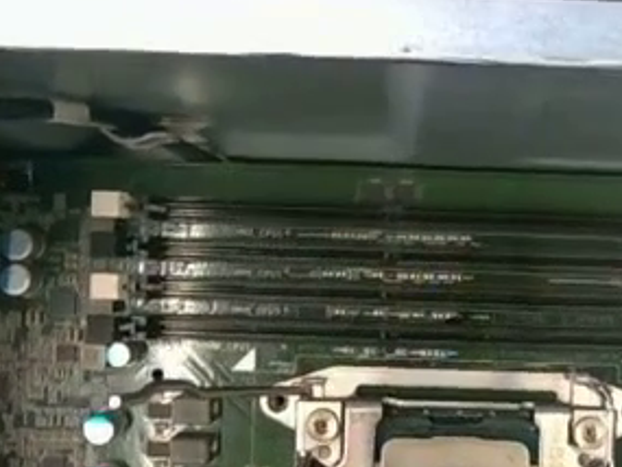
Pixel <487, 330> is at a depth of 22cm.
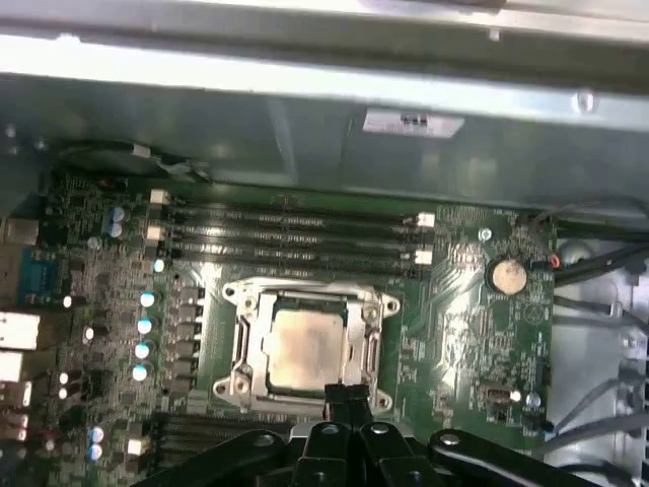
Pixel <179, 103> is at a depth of 13cm.
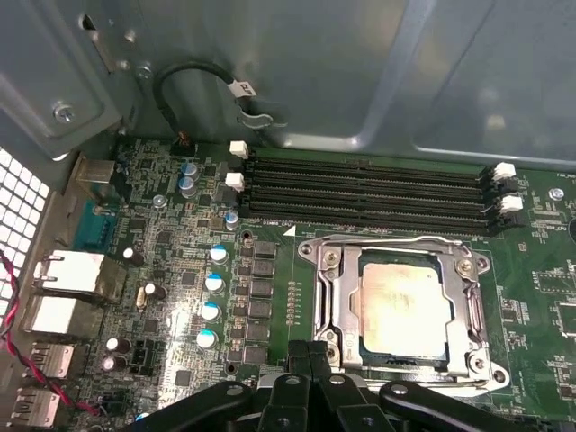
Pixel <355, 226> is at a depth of 19cm.
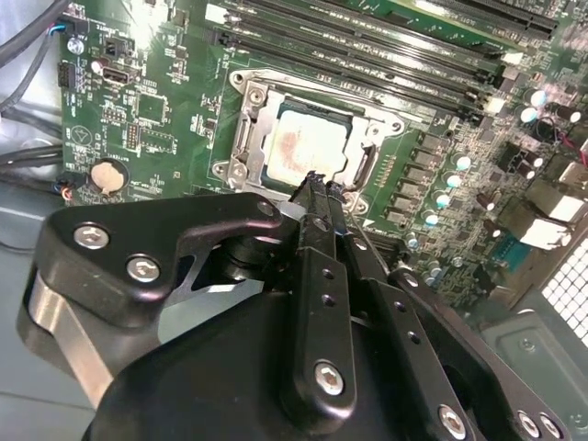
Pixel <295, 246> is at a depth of 11cm.
